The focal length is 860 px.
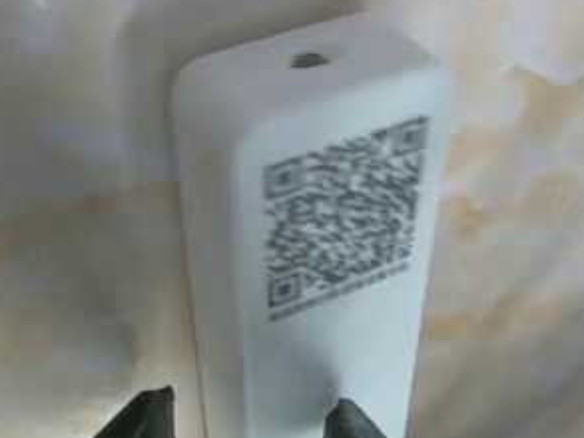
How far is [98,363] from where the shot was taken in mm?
144

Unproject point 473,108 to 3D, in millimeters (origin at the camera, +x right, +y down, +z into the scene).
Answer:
(32, -19, 160)

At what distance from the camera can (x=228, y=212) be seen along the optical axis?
113 millimetres

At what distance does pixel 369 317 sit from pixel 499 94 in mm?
51

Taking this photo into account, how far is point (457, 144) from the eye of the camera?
16.3 centimetres

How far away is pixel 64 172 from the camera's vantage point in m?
0.120

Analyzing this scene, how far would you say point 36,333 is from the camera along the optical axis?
0.133 metres

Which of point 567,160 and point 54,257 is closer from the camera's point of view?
point 54,257

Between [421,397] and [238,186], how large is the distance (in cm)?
11.6

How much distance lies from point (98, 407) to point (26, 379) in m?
0.017

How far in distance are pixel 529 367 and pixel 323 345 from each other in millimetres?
111

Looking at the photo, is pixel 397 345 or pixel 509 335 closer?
pixel 397 345

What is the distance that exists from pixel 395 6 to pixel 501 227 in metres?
0.066

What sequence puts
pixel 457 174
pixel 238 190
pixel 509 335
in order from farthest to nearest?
pixel 509 335
pixel 457 174
pixel 238 190

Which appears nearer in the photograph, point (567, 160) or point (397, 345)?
point (397, 345)

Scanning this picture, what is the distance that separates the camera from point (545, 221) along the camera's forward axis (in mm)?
194

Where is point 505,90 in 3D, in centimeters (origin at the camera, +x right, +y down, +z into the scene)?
(3.8, -2.3, 16.2)

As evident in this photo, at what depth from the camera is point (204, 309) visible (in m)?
0.133

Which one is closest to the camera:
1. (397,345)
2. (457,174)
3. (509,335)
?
(397,345)

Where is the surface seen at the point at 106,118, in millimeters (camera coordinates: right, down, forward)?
(-26, -14, 119)

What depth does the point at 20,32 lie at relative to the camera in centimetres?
10.6

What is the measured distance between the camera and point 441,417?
0.720ft
